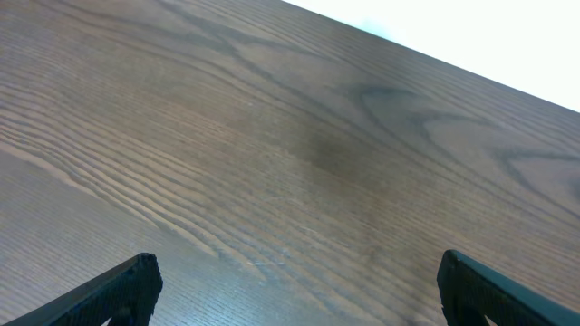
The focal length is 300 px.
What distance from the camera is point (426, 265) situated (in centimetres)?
32.3

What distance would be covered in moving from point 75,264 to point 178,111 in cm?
20.7

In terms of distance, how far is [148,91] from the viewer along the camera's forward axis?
0.381 metres

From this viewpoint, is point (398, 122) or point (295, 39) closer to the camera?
point (398, 122)

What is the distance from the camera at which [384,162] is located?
35.6cm

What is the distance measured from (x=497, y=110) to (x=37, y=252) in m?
0.575

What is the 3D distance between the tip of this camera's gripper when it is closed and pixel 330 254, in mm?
243

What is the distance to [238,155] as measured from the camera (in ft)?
1.171

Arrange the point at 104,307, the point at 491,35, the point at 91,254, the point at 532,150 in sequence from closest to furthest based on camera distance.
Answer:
the point at 104,307, the point at 91,254, the point at 532,150, the point at 491,35

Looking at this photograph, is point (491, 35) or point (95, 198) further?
point (491, 35)

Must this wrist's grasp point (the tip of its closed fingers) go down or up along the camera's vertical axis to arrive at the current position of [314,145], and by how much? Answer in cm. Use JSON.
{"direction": "up", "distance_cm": 5.6}

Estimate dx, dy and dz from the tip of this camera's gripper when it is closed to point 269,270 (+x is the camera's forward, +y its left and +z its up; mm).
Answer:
(224, 24, -83)

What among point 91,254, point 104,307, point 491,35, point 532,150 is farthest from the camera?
point 491,35

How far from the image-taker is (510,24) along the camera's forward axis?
39.4 cm

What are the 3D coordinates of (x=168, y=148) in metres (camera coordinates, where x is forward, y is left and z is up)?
(0.358, 0.152, 0.018)

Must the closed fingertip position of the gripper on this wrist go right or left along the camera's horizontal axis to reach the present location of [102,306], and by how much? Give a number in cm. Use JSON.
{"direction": "left", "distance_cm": 4.4}

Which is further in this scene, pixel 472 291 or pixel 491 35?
pixel 491 35

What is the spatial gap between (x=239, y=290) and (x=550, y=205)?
37.3 cm

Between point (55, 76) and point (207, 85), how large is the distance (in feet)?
0.668

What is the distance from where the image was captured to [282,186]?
0.346 metres

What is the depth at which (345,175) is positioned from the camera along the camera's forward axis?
0.351 meters

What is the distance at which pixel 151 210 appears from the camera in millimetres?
337

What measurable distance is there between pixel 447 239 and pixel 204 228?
0.275m

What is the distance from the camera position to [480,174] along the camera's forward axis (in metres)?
0.354

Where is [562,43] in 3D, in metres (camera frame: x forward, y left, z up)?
(0.387, -0.358, 0.160)

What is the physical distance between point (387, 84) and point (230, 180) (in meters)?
0.237

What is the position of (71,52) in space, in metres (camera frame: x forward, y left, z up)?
(0.397, 0.302, 0.152)
